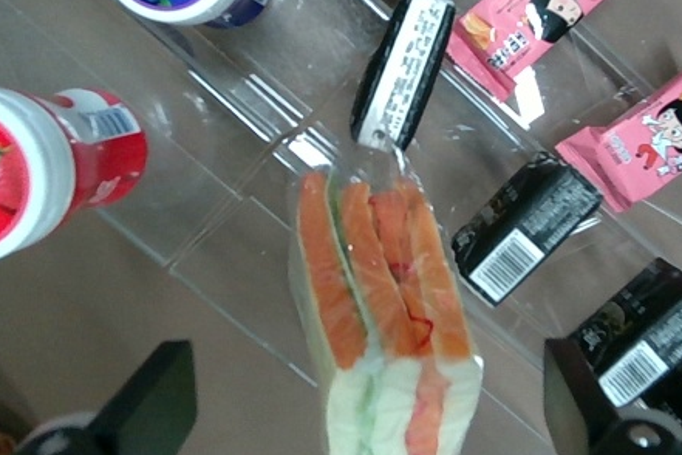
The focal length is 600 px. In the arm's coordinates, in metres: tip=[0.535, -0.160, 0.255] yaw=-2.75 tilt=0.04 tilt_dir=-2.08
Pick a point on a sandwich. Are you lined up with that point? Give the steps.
Sandwich: pixel (384, 335)
Spot straight below the gripper: (376, 316)
Offset right in the image ≈ 0.003 m
Offset up in the image ≈ -0.004 m
Image right, in the arm's axes = (cos(yaw), sin(yaw)) = (cos(-2.75), sin(-2.75)) = (-0.924, -0.382)
Image up, in the arm's axes = (-sin(yaw), cos(yaw)) = (0.382, -0.924)
Move = offset right * image right + offset up * image up = 0.003 * (-0.924, -0.382) + (-0.004) * (0.382, -0.924) = (-0.004, 0.003) m
New position = tip + move = (0.535, -0.160) + (-0.004, 0.003) = (0.531, -0.157) m
Distance to move = sqrt((-0.004)^2 + 0.003^2) = 0.005 m
Lined up (within 0.02 m)? 0.005 < 0.02, so yes
